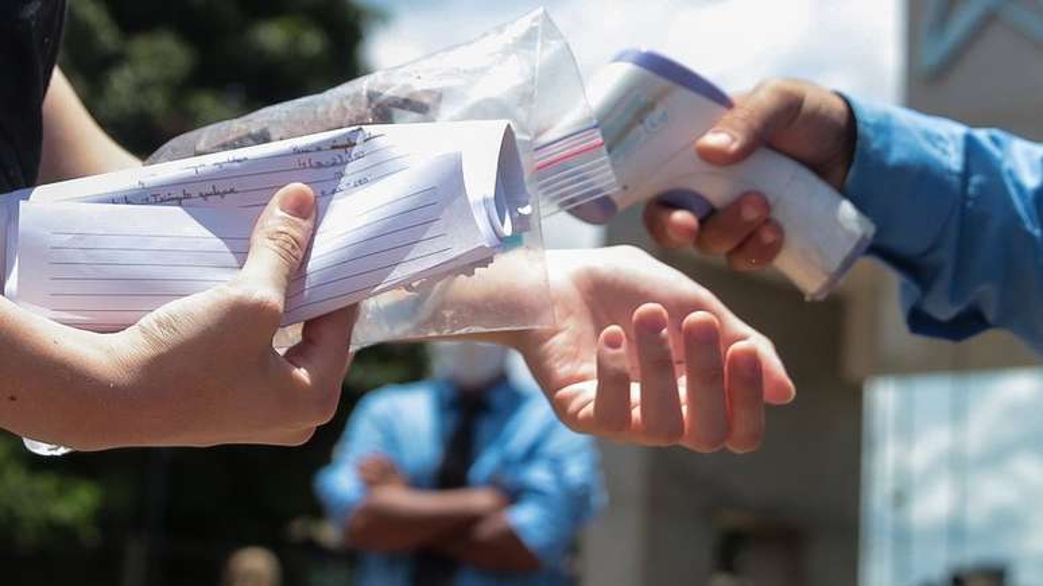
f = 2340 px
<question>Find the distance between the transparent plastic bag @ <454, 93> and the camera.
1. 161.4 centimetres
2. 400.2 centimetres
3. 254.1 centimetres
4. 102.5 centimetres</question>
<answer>4</answer>
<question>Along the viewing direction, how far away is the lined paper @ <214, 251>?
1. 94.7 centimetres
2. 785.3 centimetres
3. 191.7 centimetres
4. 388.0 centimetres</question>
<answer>1</answer>
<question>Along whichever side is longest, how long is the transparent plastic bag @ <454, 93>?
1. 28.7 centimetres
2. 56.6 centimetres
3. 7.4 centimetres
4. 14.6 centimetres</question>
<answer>1</answer>
